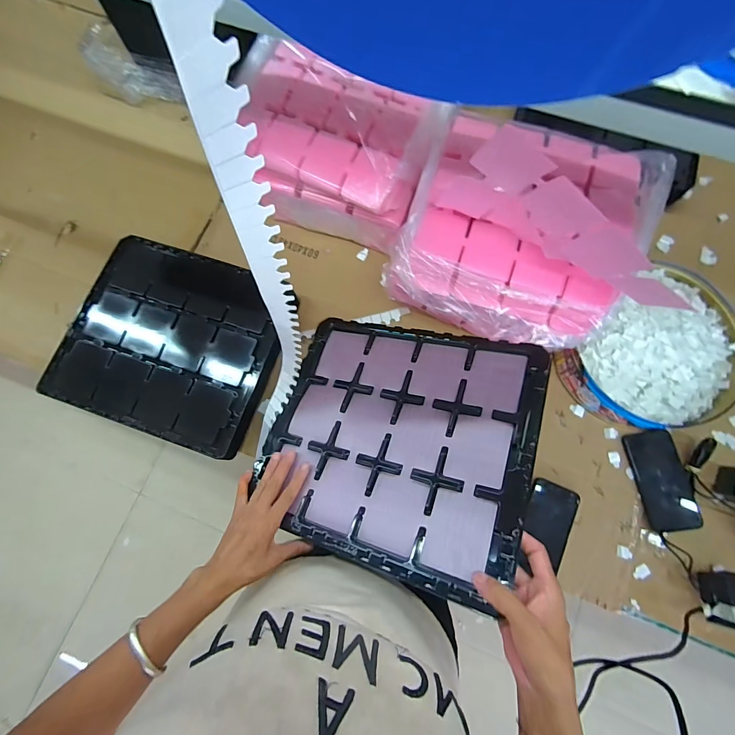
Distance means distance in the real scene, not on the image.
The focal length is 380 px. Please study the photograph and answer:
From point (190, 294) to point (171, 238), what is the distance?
0.637 feet

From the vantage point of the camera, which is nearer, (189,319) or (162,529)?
(189,319)

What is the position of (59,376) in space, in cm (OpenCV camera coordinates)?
(-55.8, 1.7, 68.8)

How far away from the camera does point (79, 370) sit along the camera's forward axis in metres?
0.687

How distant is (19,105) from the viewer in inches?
34.59

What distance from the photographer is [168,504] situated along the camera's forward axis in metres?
1.328

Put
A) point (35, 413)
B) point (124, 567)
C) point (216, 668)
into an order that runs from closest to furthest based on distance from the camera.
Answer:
point (216, 668) < point (124, 567) < point (35, 413)

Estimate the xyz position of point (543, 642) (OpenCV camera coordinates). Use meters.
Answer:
(0.161, 0.252, 0.348)

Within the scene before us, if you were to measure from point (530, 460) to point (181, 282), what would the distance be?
2.176 feet

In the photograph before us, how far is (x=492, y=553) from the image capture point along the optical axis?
417mm

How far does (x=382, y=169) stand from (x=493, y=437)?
0.448m

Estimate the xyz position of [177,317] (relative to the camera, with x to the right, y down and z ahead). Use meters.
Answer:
(-0.358, -0.095, 0.716)

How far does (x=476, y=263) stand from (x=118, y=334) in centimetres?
65.4

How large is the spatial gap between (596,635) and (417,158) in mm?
1363

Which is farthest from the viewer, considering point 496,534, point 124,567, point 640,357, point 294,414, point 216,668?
point 124,567

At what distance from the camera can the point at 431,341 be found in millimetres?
589

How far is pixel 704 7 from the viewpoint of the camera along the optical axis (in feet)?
0.289

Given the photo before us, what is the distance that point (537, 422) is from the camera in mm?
476

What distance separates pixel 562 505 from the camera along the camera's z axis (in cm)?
66.4

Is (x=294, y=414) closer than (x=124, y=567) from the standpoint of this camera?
Yes

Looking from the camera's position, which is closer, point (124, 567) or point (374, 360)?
point (374, 360)

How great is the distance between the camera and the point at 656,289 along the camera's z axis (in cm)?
45.4

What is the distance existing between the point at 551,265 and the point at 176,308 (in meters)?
0.656
